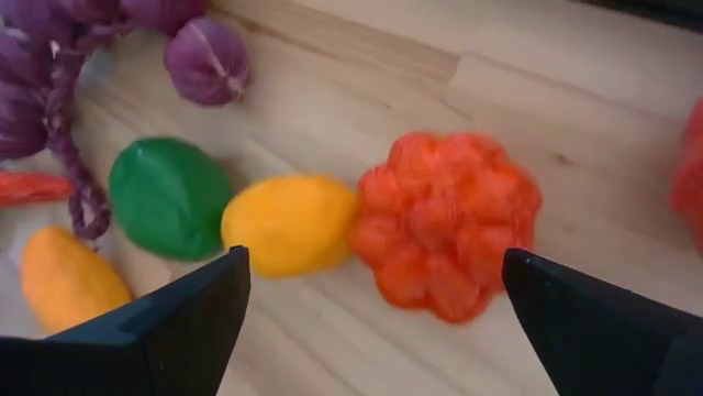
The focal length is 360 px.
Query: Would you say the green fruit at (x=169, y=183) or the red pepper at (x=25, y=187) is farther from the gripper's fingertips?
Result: the red pepper
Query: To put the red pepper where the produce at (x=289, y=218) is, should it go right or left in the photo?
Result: right
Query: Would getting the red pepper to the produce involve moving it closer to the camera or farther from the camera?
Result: closer
